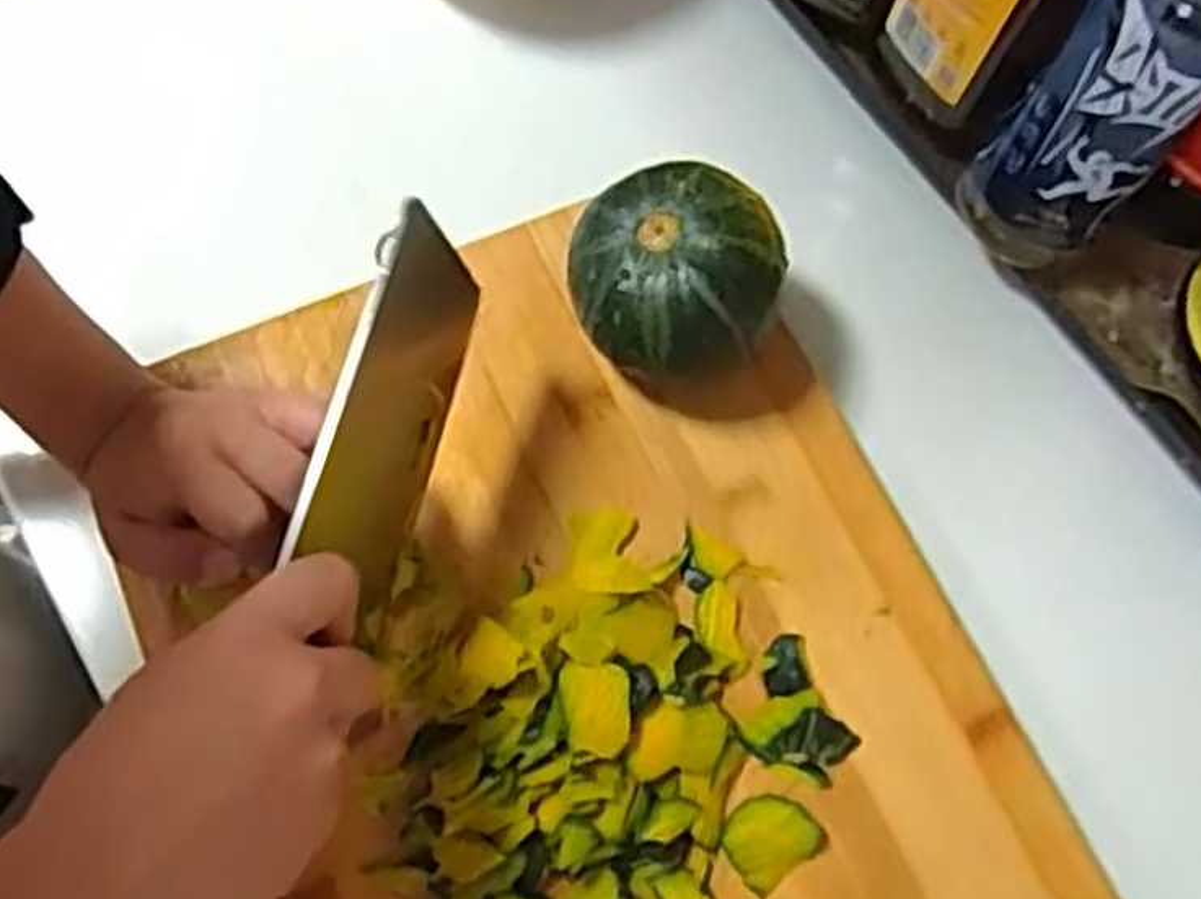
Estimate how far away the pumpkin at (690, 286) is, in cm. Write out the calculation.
Edge pixels: (677, 159), (675, 383)
Physical span ≈ 9.4 cm
Apparent span = √((677 - 675)² + (383 - 159)²) = 224 px
Focal length ≈ 1170 px
Distance = focal length × physical span / apparent span = 1170 × 9.4 / 224 = 49.1 cm
